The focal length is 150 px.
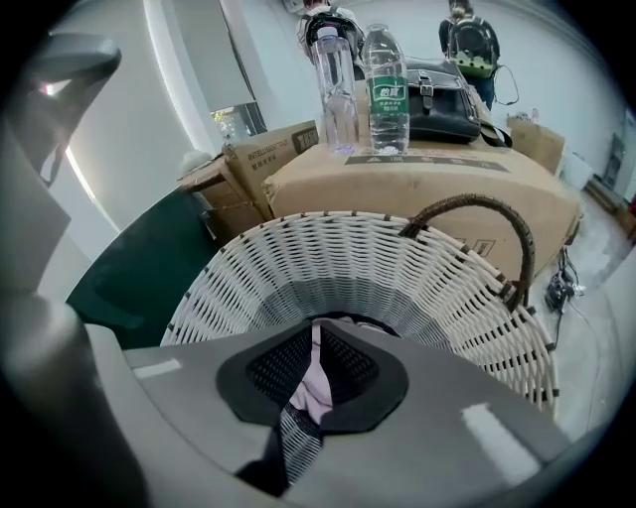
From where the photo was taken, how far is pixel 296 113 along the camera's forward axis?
1.341 m

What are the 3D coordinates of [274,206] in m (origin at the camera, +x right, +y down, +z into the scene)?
(-0.074, -0.072, 0.242)

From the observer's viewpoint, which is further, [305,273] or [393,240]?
[305,273]

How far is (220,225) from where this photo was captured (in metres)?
0.603

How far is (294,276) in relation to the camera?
0.282 m

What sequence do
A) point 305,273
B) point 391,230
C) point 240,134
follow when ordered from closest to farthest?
point 391,230
point 305,273
point 240,134

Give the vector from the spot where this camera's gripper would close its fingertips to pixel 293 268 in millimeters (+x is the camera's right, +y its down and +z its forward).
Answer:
(-39, -17, 166)

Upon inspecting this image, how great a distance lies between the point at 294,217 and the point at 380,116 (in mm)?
198

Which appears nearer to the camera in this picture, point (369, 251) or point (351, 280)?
point (369, 251)

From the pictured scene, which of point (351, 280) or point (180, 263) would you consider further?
point (180, 263)

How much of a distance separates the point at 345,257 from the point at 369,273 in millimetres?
46

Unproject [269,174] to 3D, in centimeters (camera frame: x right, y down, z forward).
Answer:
(-16.7, -25.6, 46.6)

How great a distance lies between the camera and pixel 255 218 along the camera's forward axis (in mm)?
500

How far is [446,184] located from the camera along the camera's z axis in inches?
5.07

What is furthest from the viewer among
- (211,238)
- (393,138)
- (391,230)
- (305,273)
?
(211,238)

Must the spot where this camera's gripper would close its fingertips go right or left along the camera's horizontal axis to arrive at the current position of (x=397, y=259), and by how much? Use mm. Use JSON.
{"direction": "right", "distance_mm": 110}

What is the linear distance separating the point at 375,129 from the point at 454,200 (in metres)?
0.174

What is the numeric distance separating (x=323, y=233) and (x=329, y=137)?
189mm

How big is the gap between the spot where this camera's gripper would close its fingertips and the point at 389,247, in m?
0.131

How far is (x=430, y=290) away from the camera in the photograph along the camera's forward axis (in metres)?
0.160

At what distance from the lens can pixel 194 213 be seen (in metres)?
0.472

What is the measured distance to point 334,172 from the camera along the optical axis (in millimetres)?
184

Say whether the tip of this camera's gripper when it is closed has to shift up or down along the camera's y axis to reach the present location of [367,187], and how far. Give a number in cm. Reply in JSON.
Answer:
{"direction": "up", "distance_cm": 13.0}

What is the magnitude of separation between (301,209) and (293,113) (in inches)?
71.45

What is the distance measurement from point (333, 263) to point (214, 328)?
213 millimetres

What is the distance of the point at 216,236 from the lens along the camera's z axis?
2.220ft

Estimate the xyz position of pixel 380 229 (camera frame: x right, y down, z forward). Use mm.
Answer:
(73, -23, 169)
